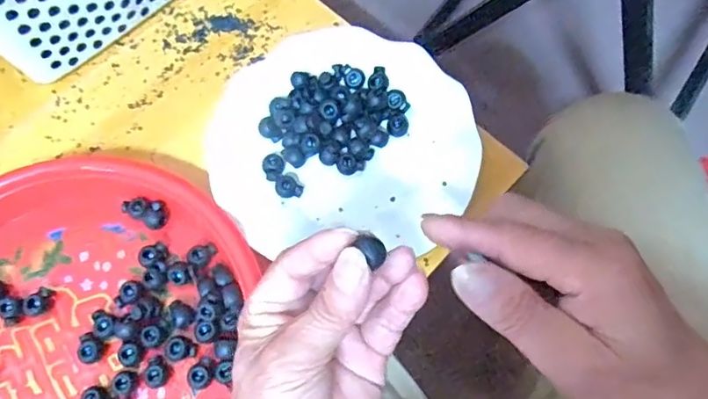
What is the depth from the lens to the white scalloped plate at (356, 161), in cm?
37.8
